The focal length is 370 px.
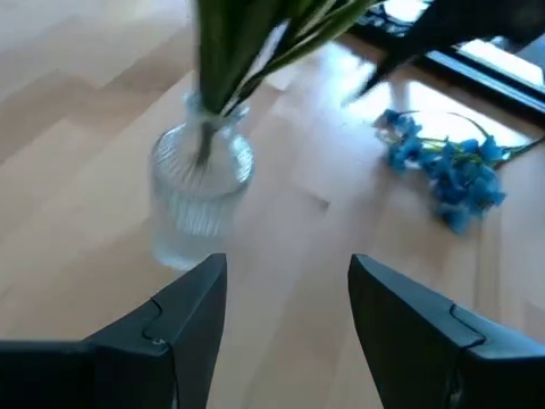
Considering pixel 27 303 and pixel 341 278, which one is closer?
pixel 27 303

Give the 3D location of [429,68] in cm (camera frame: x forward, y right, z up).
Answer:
(52.7, 21.7, 18.8)

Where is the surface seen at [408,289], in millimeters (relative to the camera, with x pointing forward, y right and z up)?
(80, 29, -18)

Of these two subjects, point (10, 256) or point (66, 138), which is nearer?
point (10, 256)

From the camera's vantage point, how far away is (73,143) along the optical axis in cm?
28.9

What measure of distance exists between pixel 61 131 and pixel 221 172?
0.594ft

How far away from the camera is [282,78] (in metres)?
0.424

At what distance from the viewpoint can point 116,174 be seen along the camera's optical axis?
0.286 metres

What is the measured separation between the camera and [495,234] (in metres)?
0.379

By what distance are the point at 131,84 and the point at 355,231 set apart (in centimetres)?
25.3

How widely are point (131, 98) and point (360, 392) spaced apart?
0.309 metres

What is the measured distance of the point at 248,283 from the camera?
26.7cm

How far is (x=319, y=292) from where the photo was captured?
0.281m

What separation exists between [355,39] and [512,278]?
363mm

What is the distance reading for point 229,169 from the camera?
7.90 inches

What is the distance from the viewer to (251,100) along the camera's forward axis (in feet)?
1.266

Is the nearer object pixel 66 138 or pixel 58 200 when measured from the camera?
pixel 58 200

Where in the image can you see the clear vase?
(201,194)
